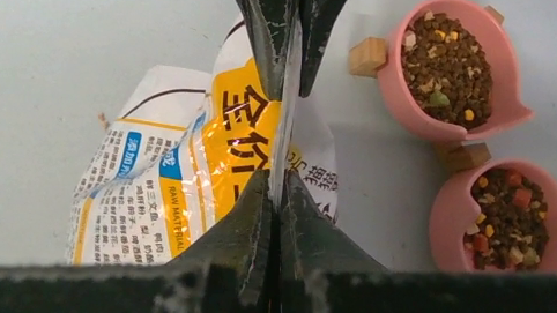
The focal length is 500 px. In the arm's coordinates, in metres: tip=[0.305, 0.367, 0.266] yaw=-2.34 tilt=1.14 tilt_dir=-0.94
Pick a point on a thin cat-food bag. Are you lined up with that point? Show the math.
Thin cat-food bag: pixel (183, 150)
Spot straight below the gripper: (164, 213)
Offset right in the image ≈ -0.021 m, ignoring height (the point only appears right of the landing spot because of the viewpoint)
Offset up in the image ≈ 0.014 m
Image right, in the arm's axes = (cos(yaw), sin(yaw)) = (cos(-2.34), sin(-2.34)) = (-0.696, -0.718)
Image up, in the arm's axes = (-sin(yaw), cos(yaw)) = (0.718, -0.696)
Move = offset right * image right + offset up * image up = -0.021 * (-0.696, -0.718) + 0.014 * (0.718, -0.696) = (0.025, 0.005) m
New position = tip + move = (0.305, 0.367) + (0.025, 0.005) = (0.330, 0.372) m
Length of the move = sqrt(0.025^2 + 0.005^2) = 0.025 m
Lined up (within 0.02 m)? 0.025 >= 0.02, so no
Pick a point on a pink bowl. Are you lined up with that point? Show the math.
Pink bowl: pixel (510, 114)
Spot straight below the gripper: (164, 213)
Offset right in the image ≈ 0.279 m
Offset up in the image ≈ 0.085 m
Image right, in the arm's axes = (cos(yaw), sin(yaw)) = (cos(-2.34), sin(-2.34)) = (-0.696, -0.718)
Image up, in the arm's axes = (-sin(yaw), cos(yaw)) = (0.718, -0.696)
Move = offset right * image right + offset up * image up = 0.279 * (-0.696, -0.718) + 0.085 * (0.718, -0.696) = (-0.133, -0.259) m
New position = tip + move = (0.305, 0.367) + (-0.133, -0.259) = (0.172, 0.108) m
Length of the move = sqrt((-0.133)^2 + (-0.259)^2) = 0.291 m
Lined up (within 0.02 m)? 0.291 >= 0.02, so no
